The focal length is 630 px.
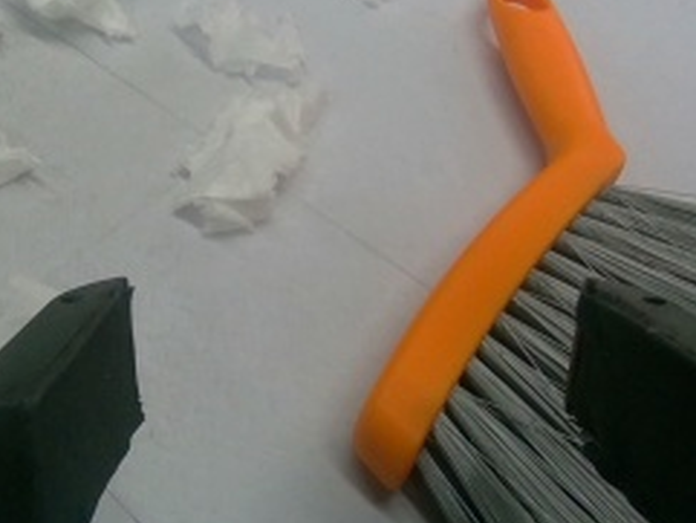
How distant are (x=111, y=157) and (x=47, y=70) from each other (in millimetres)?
52

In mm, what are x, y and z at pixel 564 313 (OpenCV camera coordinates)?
(52, 13, 155)

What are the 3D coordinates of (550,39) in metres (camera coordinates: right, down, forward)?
(0.067, -0.074, 0.217)

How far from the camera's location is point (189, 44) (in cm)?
22.7

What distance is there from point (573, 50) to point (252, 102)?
0.352ft

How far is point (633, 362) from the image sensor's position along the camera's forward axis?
0.083 meters

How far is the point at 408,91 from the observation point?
0.220 metres

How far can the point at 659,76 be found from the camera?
237mm

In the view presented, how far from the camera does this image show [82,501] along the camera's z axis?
0.073 meters

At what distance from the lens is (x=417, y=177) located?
0.640ft

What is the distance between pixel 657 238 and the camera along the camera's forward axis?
16.9 centimetres

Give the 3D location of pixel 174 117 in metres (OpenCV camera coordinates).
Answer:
(-0.057, -0.047, 0.203)

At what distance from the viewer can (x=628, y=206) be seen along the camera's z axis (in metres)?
0.175

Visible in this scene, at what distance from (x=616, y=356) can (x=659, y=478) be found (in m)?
0.016

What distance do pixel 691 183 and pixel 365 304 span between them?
0.115 meters

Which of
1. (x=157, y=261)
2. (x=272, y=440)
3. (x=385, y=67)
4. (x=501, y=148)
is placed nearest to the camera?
(x=272, y=440)

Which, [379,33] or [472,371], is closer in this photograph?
[472,371]

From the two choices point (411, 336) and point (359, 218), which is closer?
point (411, 336)

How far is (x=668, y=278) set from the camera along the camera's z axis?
162 mm

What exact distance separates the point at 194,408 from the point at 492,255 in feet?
0.265

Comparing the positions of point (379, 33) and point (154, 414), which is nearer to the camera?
point (154, 414)

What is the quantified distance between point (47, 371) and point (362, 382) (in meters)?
0.093

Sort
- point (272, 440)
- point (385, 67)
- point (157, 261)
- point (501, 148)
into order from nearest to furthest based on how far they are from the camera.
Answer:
point (272, 440)
point (157, 261)
point (501, 148)
point (385, 67)
